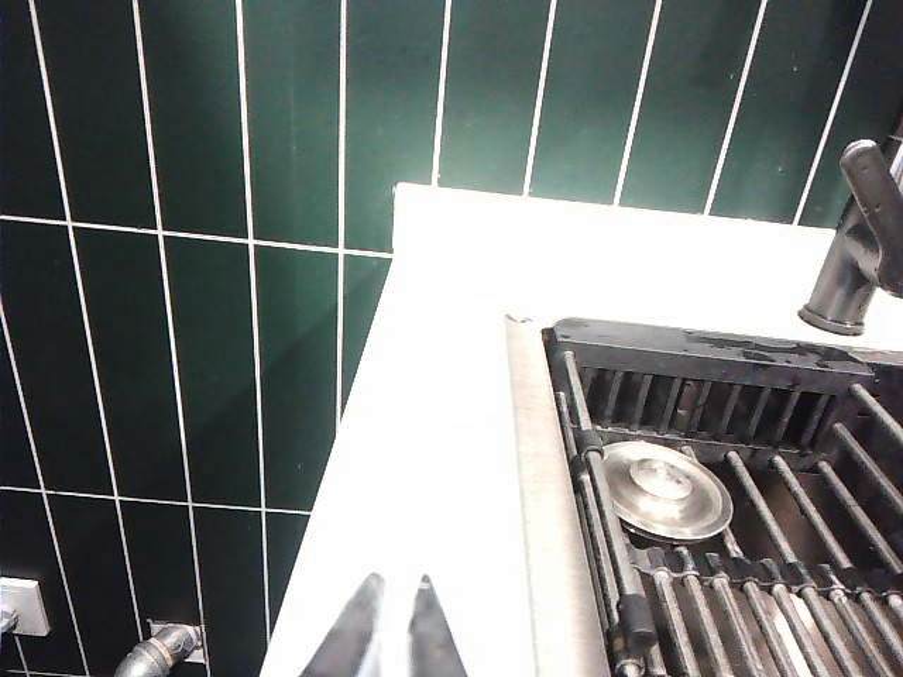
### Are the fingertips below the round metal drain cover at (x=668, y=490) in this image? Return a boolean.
True

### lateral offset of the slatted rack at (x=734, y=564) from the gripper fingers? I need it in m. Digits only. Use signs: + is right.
0.155

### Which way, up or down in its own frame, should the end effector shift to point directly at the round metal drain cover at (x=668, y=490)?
down

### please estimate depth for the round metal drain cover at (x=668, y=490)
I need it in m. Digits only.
0.379

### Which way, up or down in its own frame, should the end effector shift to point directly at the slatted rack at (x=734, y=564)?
down

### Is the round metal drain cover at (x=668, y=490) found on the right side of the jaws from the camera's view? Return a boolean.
True

